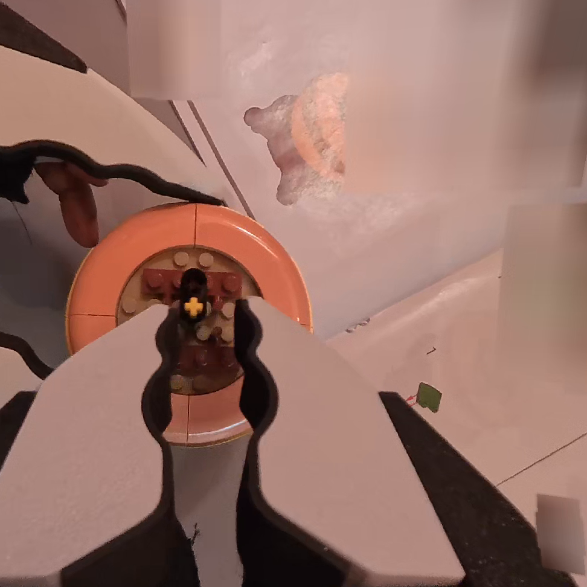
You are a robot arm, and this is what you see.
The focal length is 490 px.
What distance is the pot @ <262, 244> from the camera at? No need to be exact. about 16 centimetres
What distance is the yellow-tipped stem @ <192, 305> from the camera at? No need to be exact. about 14 centimetres
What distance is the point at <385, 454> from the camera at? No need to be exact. about 8 centimetres
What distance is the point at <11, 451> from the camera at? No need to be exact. about 7 centimetres
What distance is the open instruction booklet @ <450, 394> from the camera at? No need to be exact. about 24 centimetres
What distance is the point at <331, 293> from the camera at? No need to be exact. about 24 centimetres
